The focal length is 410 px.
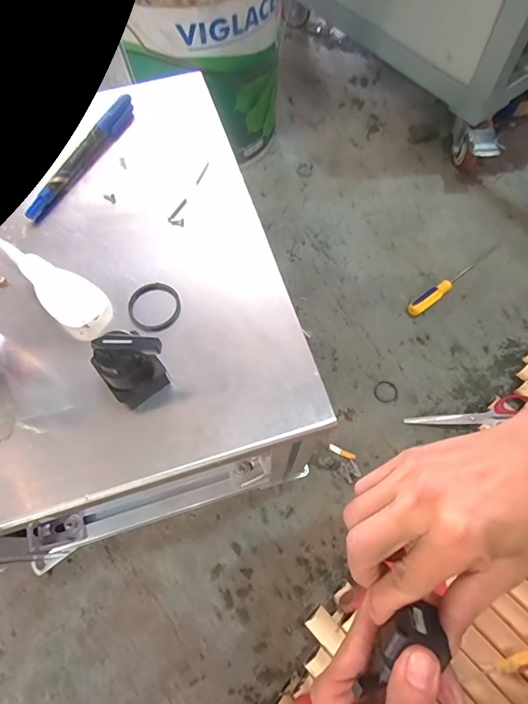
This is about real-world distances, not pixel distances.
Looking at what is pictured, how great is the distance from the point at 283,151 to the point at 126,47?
327 mm

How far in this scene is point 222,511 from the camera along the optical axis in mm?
556

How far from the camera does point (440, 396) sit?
62.5cm

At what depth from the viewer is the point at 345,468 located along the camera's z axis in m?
0.577

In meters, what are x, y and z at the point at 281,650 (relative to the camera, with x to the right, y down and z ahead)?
(0.021, 0.357, 0.494)

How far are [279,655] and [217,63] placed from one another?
812 millimetres

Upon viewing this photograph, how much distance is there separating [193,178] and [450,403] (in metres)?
0.496

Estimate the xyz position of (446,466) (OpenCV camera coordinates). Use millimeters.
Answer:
(99, 62, 224)

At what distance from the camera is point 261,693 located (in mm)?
477

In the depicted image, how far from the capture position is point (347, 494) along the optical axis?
0.563 meters

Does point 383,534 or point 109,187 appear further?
point 109,187

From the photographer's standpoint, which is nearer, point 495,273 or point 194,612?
point 194,612

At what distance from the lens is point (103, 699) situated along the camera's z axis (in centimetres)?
47.9

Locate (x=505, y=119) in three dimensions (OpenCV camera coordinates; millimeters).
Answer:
(506, -488, 865)

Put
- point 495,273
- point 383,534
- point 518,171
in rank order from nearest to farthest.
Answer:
point 383,534 → point 495,273 → point 518,171

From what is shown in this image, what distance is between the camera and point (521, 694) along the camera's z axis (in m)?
0.440

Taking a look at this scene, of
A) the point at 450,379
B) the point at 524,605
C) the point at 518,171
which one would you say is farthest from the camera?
the point at 518,171

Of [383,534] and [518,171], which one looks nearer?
[383,534]

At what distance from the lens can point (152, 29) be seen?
57.9 centimetres

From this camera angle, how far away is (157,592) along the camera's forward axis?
52.3cm

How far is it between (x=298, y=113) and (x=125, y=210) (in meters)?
0.725

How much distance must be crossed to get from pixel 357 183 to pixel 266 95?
0.229 meters

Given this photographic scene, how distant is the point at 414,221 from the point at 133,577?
72.3 centimetres
